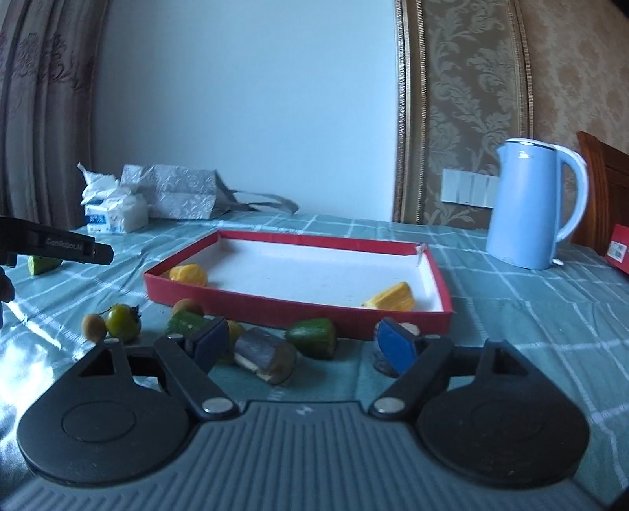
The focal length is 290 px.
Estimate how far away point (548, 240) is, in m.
0.397
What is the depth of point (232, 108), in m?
0.851
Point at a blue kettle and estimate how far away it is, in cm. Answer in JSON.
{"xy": [530, 204], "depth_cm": 40.3}
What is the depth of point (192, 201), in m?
0.641
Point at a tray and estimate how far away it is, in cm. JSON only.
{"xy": [295, 309], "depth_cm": 25.0}
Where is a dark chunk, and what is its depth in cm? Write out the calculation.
Location: (265, 353)
Opposite edges: (238, 337), (292, 371)
Size in the image = sqrt((292 - 238)^2 + (371 - 337)^2) = 64 px
True size: about 4.6 cm
Distance = focal length * true size / size in the image = 290 * 4.6 / 64 = 20.8 cm
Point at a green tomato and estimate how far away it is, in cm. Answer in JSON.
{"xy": [124, 322], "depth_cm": 21.9}
